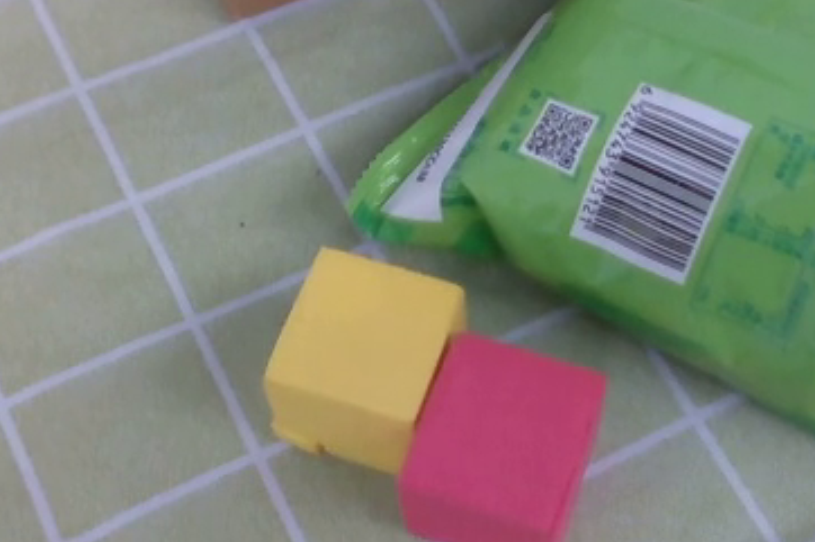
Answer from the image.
**Question:** Compared to 6.3 cm, is the yellow cube located at 370,327 wider?
**Answer:** no

